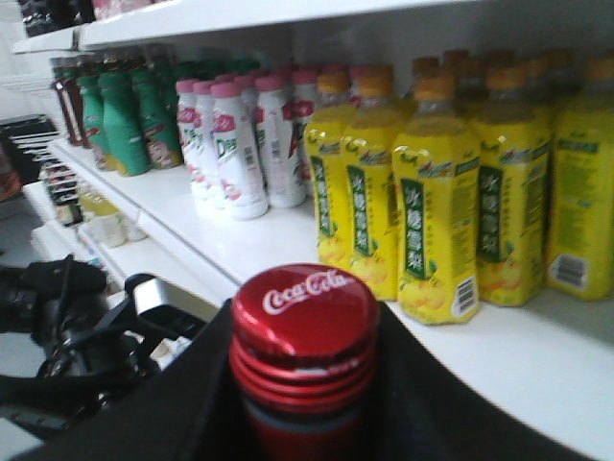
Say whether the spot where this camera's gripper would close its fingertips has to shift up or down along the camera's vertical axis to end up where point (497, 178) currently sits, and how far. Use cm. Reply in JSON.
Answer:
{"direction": "up", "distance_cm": 6.2}

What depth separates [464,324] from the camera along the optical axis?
438mm

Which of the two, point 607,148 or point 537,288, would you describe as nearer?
point 607,148

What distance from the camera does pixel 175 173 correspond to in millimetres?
951

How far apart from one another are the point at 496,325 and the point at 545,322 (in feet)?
0.144

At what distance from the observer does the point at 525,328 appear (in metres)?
0.428

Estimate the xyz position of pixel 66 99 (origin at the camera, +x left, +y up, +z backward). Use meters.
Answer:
(0.573, 0.277, -1.132)

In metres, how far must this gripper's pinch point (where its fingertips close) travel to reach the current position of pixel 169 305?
0.237

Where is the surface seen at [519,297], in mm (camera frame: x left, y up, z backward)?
(-195, -75, -438)

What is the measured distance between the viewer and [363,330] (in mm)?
84

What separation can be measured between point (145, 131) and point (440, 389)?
0.946 m

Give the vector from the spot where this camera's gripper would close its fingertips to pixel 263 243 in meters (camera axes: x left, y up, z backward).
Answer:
(0.060, -0.007, -0.517)

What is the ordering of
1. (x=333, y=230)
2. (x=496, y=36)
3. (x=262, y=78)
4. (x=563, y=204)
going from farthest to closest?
(x=262, y=78)
(x=496, y=36)
(x=333, y=230)
(x=563, y=204)

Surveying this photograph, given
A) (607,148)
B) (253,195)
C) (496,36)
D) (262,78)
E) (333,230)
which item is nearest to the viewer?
(607,148)

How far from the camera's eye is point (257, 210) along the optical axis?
2.307ft

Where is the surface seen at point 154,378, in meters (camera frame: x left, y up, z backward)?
(0.025, -0.027, -0.079)

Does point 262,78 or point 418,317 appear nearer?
point 418,317

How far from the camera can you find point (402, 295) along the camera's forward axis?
1.452ft

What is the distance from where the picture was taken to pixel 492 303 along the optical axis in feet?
1.487

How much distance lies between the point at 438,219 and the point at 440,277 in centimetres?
5.4

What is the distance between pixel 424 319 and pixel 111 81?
0.750 m

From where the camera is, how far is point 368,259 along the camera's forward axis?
18.18 inches

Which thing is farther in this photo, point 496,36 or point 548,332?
point 496,36

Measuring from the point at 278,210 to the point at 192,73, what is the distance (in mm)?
319

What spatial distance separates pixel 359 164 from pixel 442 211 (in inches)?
3.56

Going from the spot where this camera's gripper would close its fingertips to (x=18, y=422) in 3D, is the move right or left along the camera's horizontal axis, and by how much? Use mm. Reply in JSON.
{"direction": "left", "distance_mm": 180}

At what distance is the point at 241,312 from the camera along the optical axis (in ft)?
0.283
